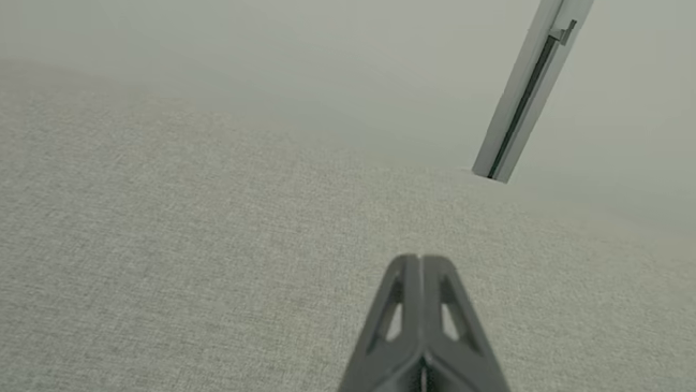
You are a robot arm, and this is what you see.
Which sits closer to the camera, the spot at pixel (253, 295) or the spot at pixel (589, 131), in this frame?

Checking the spot at pixel (253, 295) against the spot at pixel (589, 131), the one with less depth is the spot at pixel (253, 295).

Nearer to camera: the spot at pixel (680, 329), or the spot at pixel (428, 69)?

Between the spot at pixel (680, 329) and the spot at pixel (428, 69), the one closer to the camera is the spot at pixel (680, 329).

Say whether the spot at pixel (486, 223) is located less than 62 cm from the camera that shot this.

yes

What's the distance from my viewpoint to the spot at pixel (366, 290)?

The z-distance from the camera to the spot at pixel (366, 290) is 29.6 cm.

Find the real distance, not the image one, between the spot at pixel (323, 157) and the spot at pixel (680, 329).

The distance from the spot at pixel (323, 157) to the spot at pixel (680, 329) is 30.7 cm.

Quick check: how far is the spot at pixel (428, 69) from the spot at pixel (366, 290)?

Going straight from the spot at pixel (428, 69) to the spot at pixel (366, 290) covers 56.2 cm.

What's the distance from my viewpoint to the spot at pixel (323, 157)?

The spot at pixel (323, 157) appears at a camera distance of 45.7 cm.

